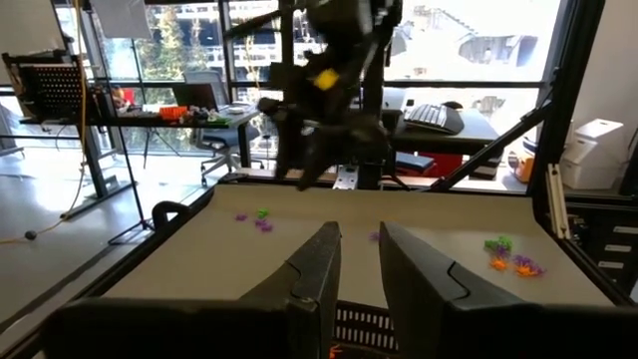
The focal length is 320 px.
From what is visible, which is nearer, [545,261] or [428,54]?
[545,261]

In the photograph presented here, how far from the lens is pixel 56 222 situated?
97.35 inches

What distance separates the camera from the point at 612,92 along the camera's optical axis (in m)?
2.611

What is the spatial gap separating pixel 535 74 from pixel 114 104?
11.493 ft

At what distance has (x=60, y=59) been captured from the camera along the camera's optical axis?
6.417 ft

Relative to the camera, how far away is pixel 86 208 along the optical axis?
2686 mm

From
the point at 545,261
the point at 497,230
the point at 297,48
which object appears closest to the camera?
the point at 545,261

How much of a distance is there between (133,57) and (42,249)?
216.6 cm

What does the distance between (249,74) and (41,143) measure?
2.398 meters

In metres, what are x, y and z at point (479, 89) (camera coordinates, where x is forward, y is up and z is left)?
(3.067, 0.893, -1.511)

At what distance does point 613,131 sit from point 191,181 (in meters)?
3.782

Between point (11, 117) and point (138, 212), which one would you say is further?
point (11, 117)

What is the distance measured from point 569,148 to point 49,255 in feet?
13.758

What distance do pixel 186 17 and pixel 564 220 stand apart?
11.977ft

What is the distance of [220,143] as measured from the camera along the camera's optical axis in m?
3.096

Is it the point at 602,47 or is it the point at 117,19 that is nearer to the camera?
the point at 602,47

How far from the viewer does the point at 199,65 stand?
3.401m

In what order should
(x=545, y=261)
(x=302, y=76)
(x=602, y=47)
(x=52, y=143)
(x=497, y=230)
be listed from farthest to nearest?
(x=52, y=143), (x=602, y=47), (x=497, y=230), (x=545, y=261), (x=302, y=76)

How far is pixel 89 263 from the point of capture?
2009 millimetres

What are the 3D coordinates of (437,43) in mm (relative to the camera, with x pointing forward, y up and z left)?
(2961, 1285, -1063)

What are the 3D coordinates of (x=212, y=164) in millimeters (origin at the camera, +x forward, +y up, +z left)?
(3461, 199, 1171)

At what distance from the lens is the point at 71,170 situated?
332.8 centimetres

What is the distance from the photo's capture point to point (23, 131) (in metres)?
3.498
